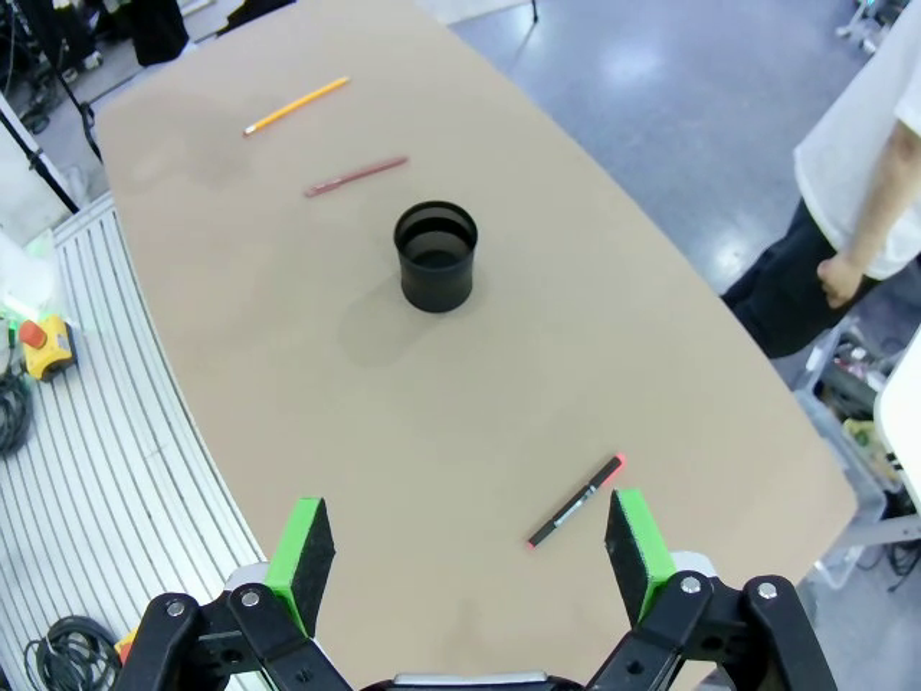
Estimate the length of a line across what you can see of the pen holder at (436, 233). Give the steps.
Actual span: about 11.9 cm
Opposite edges: (436, 202), (436, 311)
Span in pixels = 311 - 202 = 109 px
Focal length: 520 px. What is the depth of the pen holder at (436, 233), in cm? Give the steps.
Depth = focal length * actual span / span in pixels = 520 * 11.9 / 109 = 56.8 cm
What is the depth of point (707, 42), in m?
2.254
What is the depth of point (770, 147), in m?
1.980
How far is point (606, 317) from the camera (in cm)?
58.7
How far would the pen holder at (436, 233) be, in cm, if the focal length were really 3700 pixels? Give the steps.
Depth = focal length * actual span / span in pixels = 3700 * 11.9 / 109 = 403.9 cm
